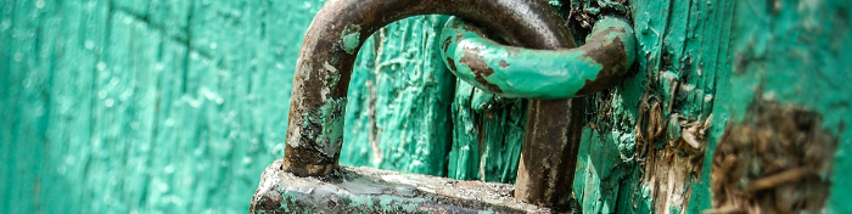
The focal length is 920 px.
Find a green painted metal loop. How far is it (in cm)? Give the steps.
Location: (541, 63)
Edge pixels: (443, 58), (633, 61)
Apparent size = √((633 − 443)² + (61 − 58)²) = 190 px
Physical size ≈ 2.8 cm
Depth = focal length × physical size / apparent size = 920 × 2.8 / 190 = 13.6 cm
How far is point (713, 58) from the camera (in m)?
0.132
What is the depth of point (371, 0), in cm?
14.6
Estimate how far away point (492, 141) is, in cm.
17.6
